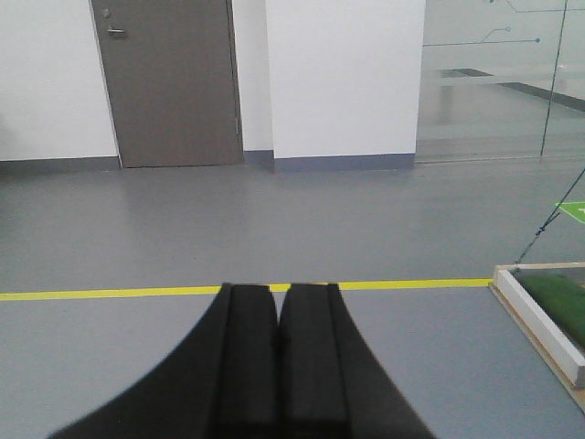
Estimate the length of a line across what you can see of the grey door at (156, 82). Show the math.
Physical size: about 90.1 cm
Opposite edges: (107, 86), (236, 76)
Size in the image = sqrt((236 - 107)^2 + (86 - 76)^2) = 129 px
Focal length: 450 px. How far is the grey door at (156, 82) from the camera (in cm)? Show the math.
Distance = focal length * physical size / size in the image = 450 * 90.1 / 129 = 314.3 cm
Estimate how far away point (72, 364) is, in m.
1.432
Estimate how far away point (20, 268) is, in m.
2.031
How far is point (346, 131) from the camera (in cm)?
298.3
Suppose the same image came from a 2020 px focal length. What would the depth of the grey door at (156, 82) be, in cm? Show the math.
Distance = focal length * physical size / size in the image = 2020 * 90.1 / 129 = 1410.9 cm
